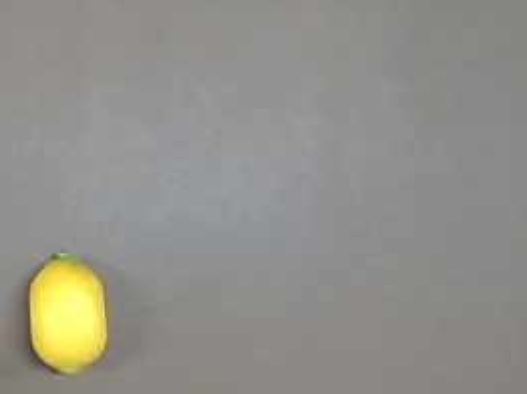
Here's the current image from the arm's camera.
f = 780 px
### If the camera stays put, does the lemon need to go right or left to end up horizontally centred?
right

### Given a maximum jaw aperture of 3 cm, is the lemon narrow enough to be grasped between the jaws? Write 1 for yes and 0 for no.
0

